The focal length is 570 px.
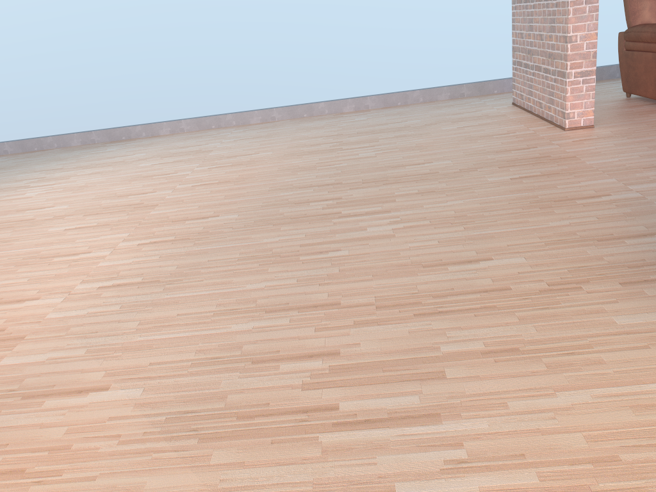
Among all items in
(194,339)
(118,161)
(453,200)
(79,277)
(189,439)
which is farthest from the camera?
(118,161)

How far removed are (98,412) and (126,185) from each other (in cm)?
297

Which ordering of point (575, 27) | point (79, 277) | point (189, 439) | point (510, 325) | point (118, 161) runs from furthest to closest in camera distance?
point (118, 161) > point (575, 27) > point (79, 277) > point (510, 325) > point (189, 439)

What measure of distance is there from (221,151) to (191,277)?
2.82 m

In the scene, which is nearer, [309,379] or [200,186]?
[309,379]

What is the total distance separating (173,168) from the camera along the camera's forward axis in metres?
4.68

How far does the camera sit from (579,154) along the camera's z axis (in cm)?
352

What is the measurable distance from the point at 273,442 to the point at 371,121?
14.8 feet

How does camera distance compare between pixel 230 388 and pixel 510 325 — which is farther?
pixel 510 325

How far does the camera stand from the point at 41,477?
1.40 m

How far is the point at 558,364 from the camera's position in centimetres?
157

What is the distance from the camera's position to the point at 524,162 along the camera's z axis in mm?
3500

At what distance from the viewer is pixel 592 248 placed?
2230mm

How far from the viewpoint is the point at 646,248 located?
7.10ft

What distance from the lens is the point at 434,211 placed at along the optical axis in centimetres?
287

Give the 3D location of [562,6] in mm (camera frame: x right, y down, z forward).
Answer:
(1632, -1667, 3948)

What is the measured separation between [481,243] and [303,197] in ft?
4.27

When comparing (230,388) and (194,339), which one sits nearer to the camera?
(230,388)

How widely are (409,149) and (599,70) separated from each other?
3.19 m

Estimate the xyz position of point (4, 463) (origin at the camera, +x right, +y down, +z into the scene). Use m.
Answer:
(-0.84, 0.56, 1.47)

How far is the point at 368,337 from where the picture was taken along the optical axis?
5.97ft

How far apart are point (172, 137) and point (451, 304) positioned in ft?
16.3

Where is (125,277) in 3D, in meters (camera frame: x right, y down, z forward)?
(-0.92, 0.14, 2.57)
